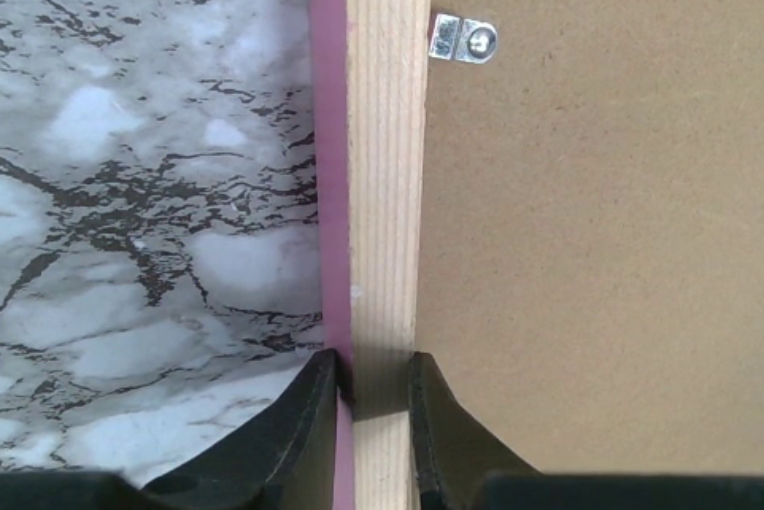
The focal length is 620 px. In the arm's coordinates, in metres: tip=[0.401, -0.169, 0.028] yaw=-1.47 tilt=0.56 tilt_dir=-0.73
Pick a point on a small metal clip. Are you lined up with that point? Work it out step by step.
Small metal clip: at (458, 40)
Going straight down, the gripper lands at: (374, 365)
Gap right in the picture: about 0.021 m
Gap up in the picture: about 0.071 m
Picture right, in the arm's axes = (cos(yaw), sin(yaw)) = (cos(-1.47), sin(-1.47)) = (0.101, -0.995)
Picture up, in the arm's axes = (-sin(yaw), cos(yaw)) = (0.995, 0.101)
Move = gap right * picture right + gap up * picture up = 0.021 * (0.101, -0.995) + 0.071 * (0.995, 0.101) = (0.073, -0.014) m
Target = tip + move = (0.401, -0.169) + (0.073, -0.014) = (0.474, -0.183) m
Distance to move = sqrt(0.073^2 + (-0.014)^2) = 0.074 m
Lined up (within 0.02 m)? 0.074 >= 0.02, so no
